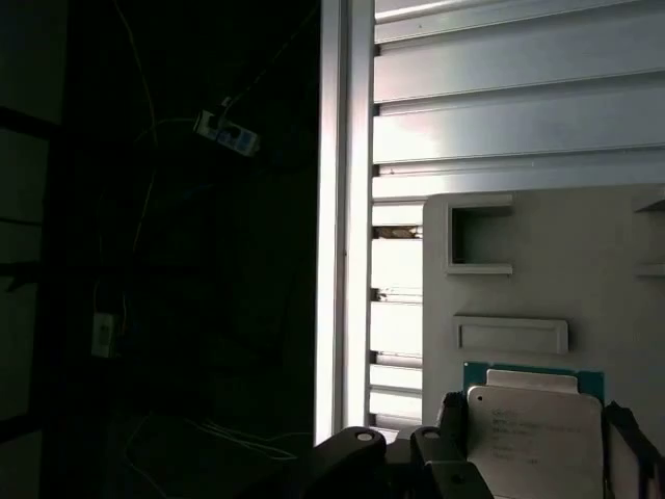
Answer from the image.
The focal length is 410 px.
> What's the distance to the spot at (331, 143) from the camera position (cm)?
25.0 centimetres
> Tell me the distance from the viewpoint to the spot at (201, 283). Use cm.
122.7 centimetres
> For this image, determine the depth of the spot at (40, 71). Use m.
1.342 metres
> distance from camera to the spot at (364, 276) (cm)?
23.9 centimetres
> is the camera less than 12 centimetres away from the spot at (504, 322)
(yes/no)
No
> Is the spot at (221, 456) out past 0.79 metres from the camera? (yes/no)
Yes
